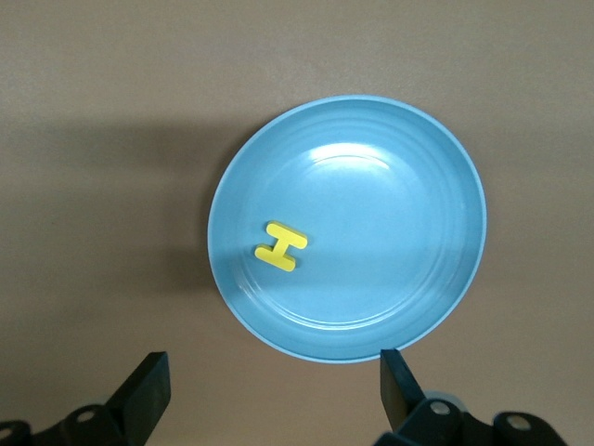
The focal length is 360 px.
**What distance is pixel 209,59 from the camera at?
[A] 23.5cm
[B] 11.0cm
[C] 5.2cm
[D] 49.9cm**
A

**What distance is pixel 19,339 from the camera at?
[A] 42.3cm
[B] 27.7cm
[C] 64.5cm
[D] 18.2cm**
B

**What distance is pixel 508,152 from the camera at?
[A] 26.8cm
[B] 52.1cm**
A

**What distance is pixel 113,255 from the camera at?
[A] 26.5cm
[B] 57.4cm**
A

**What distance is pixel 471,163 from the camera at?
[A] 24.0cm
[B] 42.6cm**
A

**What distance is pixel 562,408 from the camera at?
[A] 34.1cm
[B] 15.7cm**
A

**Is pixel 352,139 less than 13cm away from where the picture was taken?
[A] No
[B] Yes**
A

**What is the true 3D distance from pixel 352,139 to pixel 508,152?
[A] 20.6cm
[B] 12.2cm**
B

